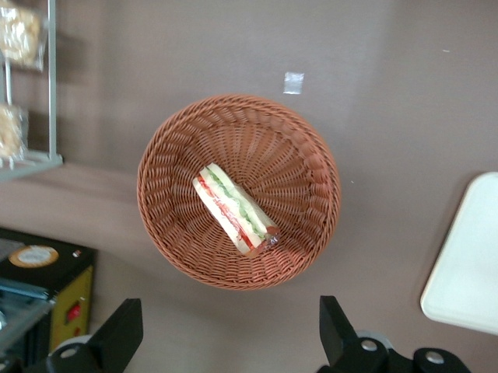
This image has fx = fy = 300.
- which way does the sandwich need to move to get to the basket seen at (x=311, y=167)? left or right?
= right
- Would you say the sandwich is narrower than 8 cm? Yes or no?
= Yes
